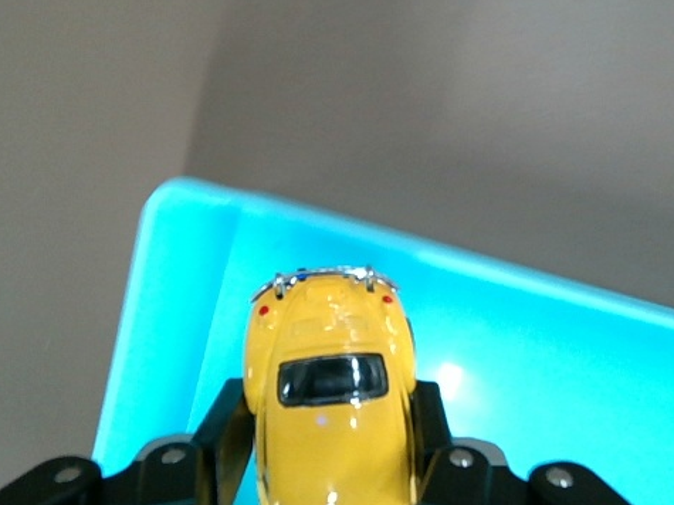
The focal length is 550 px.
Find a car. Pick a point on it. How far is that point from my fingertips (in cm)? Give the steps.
Where the fingertips would meet: at (334, 412), depth: about 16.4 cm
Car: at (328, 380), depth: about 12.9 cm
Ahead = object depth - fingertip depth = 12.9 - 16.4 = -3.5 cm
Right of the fingertips: about 0.1 cm
Down from the fingertips: about -2.0 cm
Straight-line distance = sqrt(ahead^2 + right^2 + down^2) = sqrt((-3.5)^2 + 0.1^2 + (-2.0)^2) = 4.0 cm
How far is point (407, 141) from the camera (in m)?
0.302
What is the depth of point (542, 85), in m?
0.296
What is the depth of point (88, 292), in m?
0.318
